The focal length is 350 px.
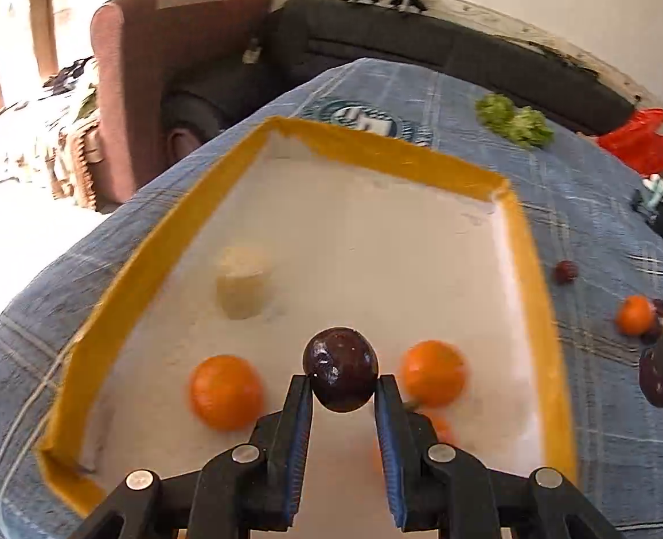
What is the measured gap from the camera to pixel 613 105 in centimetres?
107.1

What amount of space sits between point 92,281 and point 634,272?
19.88 inches

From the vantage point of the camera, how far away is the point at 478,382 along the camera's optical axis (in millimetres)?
183

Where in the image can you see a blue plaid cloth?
(632, 481)

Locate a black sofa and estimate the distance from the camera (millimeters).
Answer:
(432, 45), 1212 millimeters

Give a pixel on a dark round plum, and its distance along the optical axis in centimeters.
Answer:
(340, 376), 10.8 centimeters

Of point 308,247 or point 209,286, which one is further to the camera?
point 308,247

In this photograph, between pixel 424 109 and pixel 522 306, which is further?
pixel 424 109

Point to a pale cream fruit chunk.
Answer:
(242, 283)

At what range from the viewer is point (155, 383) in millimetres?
155

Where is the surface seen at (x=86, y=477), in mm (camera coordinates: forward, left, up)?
(108, 112, -90)

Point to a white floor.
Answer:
[11,237]

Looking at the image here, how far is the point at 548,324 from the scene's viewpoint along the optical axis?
0.174 m

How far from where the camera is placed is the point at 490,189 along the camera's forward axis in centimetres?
29.5

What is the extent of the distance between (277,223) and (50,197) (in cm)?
183.8

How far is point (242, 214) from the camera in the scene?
25.0 centimetres

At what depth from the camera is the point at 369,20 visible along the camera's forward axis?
4.014ft

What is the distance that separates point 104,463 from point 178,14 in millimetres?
1373

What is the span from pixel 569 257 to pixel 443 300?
0.173 m

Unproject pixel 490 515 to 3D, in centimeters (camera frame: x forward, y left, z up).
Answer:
(4.9, -3.0, -4.6)

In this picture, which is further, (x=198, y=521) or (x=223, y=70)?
(x=223, y=70)

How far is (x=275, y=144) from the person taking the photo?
0.304 meters
